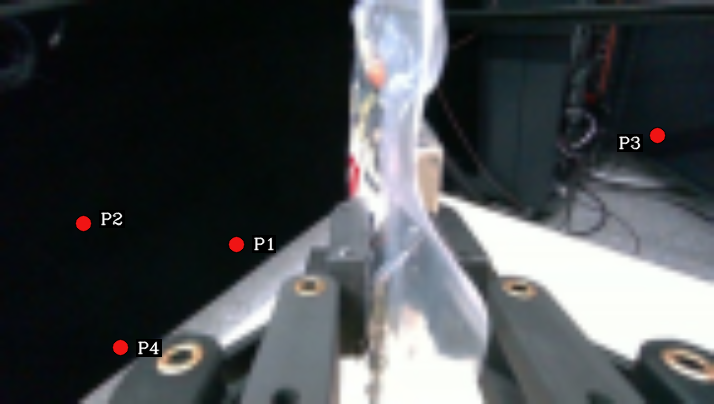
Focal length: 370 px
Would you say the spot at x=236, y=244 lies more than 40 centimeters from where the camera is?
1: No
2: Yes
2

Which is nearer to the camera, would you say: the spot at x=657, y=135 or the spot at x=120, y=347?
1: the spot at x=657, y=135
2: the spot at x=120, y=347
2

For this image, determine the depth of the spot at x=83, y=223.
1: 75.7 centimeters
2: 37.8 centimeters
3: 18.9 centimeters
1

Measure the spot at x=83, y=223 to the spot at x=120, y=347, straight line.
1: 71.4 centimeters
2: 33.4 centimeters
2

